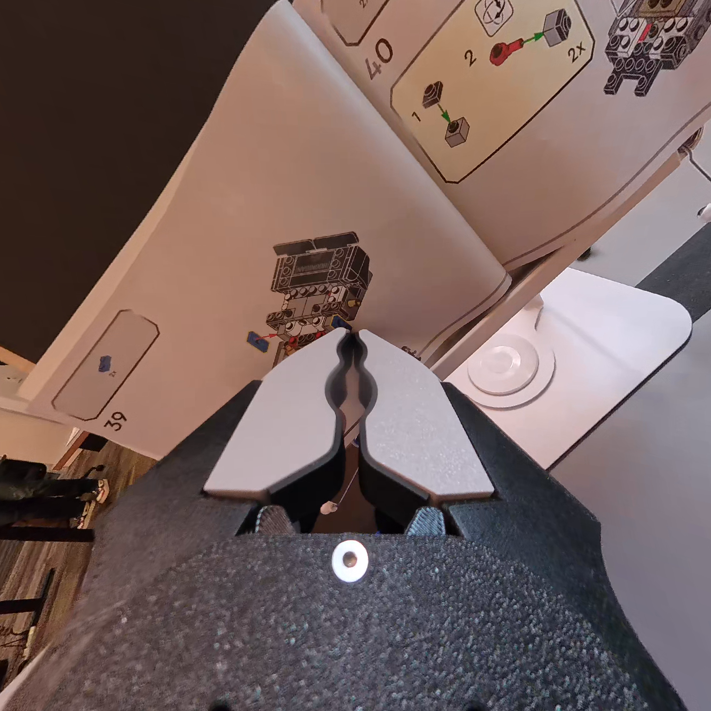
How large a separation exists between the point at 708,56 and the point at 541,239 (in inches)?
2.99

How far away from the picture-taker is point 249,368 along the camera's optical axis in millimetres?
131

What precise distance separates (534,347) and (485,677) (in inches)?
11.02

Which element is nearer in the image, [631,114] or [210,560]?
[210,560]

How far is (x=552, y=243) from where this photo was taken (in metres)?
0.126

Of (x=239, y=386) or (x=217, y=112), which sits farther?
(x=239, y=386)

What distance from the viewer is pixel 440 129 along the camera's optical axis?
0.350 feet

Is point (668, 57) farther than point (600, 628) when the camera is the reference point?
Yes

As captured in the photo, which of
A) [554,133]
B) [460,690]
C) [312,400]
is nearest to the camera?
[460,690]

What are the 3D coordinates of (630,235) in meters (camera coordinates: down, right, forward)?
(-0.109, 0.249, 0.270)

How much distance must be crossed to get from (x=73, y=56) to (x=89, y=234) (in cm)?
5.1

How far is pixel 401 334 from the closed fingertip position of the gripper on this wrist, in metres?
0.023

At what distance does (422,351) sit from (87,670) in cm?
12.9

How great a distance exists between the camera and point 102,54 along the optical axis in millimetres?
91

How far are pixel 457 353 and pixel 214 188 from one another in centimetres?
11.7

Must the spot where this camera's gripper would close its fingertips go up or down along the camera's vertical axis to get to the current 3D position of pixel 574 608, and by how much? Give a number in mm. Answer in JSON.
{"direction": "down", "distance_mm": 49}

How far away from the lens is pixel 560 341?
26.3 cm

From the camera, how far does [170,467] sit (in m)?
0.067

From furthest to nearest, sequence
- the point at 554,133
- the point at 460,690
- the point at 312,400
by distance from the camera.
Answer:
the point at 554,133 > the point at 312,400 > the point at 460,690

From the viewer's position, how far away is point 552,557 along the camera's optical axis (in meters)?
0.054

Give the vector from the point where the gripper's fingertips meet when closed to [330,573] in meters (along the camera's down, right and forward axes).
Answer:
(0.044, -0.003, -0.096)

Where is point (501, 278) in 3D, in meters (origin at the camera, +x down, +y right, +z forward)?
(-0.033, 0.063, 0.129)

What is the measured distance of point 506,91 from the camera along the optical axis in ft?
0.334

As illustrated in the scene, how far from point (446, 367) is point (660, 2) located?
0.141 m

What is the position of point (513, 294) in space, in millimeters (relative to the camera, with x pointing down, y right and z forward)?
(-27, 71, 134)

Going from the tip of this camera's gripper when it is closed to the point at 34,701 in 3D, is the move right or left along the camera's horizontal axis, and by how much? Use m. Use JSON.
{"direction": "left", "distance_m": 0.040}

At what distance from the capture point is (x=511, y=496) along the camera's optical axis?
0.063 m
